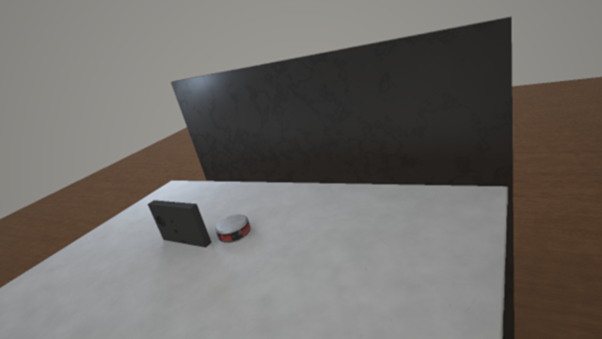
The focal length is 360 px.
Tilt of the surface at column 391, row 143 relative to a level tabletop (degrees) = 90
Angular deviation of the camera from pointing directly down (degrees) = 68
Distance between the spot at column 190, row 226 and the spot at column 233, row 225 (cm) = 10.5
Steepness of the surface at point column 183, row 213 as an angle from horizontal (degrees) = 89
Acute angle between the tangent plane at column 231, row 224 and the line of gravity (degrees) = 89
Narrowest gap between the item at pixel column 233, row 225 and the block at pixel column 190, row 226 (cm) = 1.8
